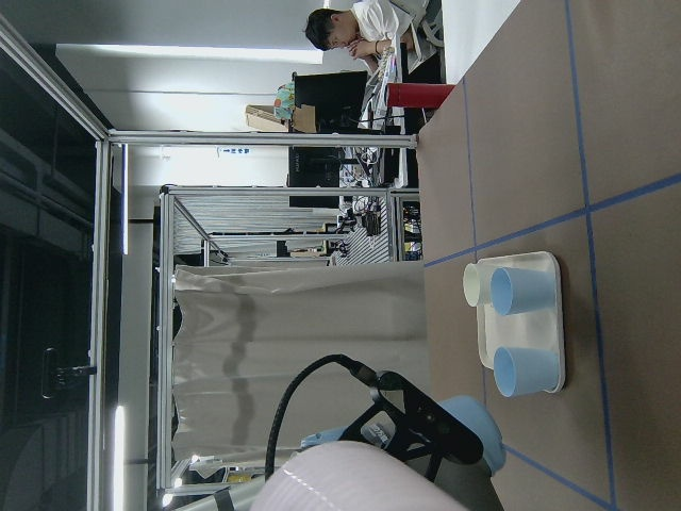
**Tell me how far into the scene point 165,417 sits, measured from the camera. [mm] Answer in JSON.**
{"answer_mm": 1884}

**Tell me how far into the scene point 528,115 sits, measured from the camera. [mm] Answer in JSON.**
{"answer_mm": 839}

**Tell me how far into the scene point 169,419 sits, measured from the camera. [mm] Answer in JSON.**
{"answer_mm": 1893}

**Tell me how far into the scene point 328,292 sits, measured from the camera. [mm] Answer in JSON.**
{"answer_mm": 1999}

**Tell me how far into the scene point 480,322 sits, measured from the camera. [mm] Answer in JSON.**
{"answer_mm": 1029}

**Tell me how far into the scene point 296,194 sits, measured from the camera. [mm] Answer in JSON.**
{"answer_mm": 2114}

